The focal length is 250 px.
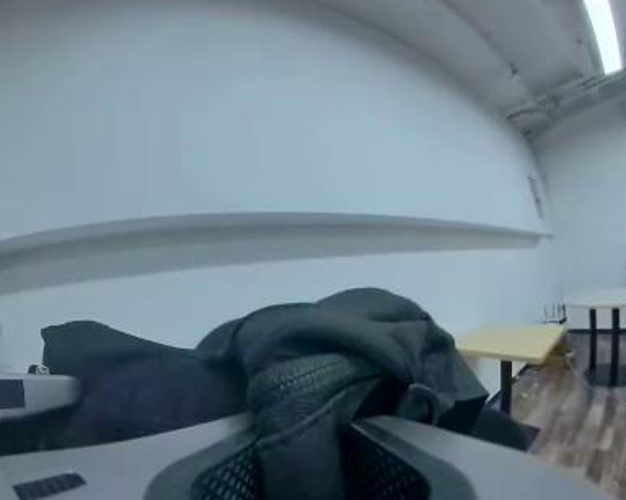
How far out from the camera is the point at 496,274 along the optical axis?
1.729m

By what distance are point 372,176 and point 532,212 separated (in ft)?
7.401

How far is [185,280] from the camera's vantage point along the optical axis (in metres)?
0.835

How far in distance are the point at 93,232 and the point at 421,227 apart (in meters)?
1.543

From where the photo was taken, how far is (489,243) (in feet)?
5.776

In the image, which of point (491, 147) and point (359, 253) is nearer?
point (359, 253)

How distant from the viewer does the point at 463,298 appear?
1469 millimetres

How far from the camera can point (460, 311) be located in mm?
1429

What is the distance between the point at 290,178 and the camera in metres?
0.956

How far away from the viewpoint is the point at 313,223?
3.576ft

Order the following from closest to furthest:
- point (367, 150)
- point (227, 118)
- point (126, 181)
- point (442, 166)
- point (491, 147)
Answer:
point (126, 181), point (227, 118), point (367, 150), point (442, 166), point (491, 147)

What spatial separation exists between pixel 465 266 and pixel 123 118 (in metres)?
1.998

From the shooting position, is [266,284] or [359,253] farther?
[359,253]

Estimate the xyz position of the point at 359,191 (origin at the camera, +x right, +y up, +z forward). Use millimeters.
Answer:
(203, 261, 1086)

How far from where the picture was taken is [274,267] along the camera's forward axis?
985mm

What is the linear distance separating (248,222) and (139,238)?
0.412 metres

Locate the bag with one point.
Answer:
(326, 336)

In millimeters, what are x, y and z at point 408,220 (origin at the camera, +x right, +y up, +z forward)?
(488, 160, 1237)
